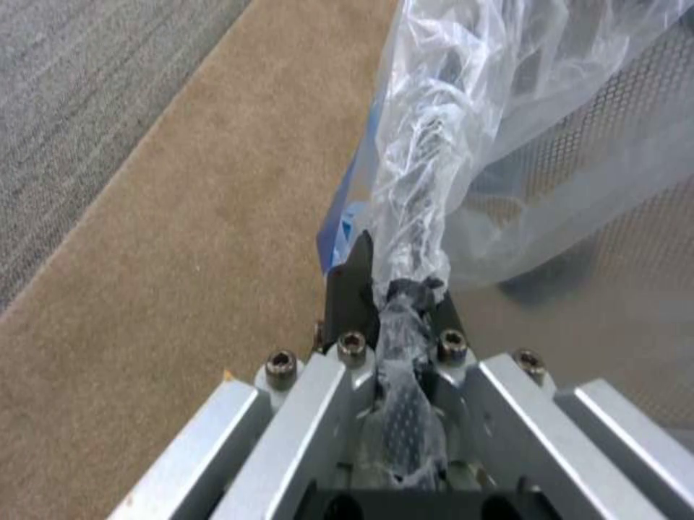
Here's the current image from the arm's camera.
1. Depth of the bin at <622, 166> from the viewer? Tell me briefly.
It's about 0.182 metres away.
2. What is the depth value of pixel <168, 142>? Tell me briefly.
The depth is 0.514 metres.
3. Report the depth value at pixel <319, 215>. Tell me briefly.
0.534 metres.
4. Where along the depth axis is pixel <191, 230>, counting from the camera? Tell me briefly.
About 0.463 metres from the camera.
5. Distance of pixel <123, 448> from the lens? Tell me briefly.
0.339 metres.
